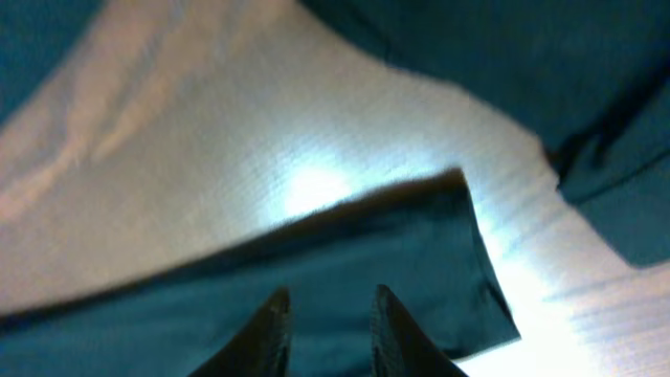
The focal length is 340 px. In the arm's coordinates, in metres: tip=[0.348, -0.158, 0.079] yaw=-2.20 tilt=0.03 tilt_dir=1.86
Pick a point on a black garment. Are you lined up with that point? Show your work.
Black garment: pixel (148, 330)
Where the gripper would land: (336, 177)
Offset right in the picture ≈ -0.135 m
Offset up in the picture ≈ -0.125 m
Picture right, in the arm's axes = (cos(yaw), sin(yaw)) = (cos(-2.20), sin(-2.20)) = (-0.589, -0.808)
Picture up, in the arm's axes = (-sin(yaw), cos(yaw)) = (0.808, -0.589)
Move = offset right × picture right + offset up × picture up = -0.135 × (-0.589, -0.808) + (-0.125) × (0.808, -0.589) = (-0.021, 0.183) m
Goal = tip + move = (0.348, -0.158) + (-0.021, 0.183) = (0.327, 0.025) m
Length of the move = √((-0.021)² + 0.183²) = 0.184 m
Lined up (within 0.02 m)? 0.184 ≥ 0.02, so no
